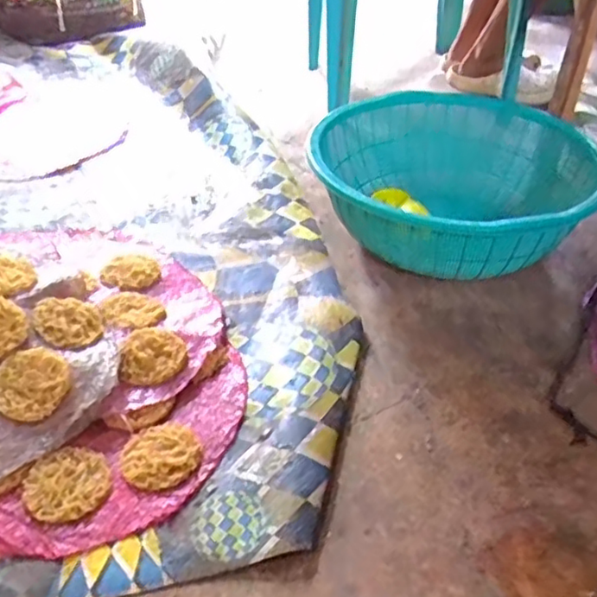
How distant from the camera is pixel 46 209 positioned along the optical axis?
103.7 cm

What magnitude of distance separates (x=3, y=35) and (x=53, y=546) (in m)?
1.535

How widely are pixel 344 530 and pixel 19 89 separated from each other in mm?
1242

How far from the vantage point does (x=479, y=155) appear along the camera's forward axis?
107.4 centimetres

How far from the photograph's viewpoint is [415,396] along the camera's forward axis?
721 millimetres

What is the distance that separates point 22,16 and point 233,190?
992 mm

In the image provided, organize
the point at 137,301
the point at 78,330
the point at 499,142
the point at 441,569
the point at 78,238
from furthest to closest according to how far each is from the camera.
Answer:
the point at 499,142, the point at 78,238, the point at 137,301, the point at 78,330, the point at 441,569

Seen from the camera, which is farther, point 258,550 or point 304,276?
point 304,276

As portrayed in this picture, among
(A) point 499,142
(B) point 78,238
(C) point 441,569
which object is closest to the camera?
(C) point 441,569

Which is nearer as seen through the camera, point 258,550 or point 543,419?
point 258,550

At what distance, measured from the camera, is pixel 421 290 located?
893mm

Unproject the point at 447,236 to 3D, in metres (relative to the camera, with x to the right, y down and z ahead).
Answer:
(0.187, -0.078, 0.791)

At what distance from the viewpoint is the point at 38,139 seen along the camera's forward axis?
4.017 feet

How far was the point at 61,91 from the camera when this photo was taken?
142.9 cm

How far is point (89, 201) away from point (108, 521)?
23.32 inches

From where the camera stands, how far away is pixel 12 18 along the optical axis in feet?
5.478

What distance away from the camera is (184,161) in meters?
1.156

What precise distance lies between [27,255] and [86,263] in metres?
0.084

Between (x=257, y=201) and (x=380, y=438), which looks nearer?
(x=380, y=438)

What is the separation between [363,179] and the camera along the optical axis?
3.408ft

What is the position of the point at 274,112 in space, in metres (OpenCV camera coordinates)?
(-0.050, -0.391, 1.342)

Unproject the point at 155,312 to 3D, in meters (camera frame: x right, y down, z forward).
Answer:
(-0.174, 0.016, 0.803)

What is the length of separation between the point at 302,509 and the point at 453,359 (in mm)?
277
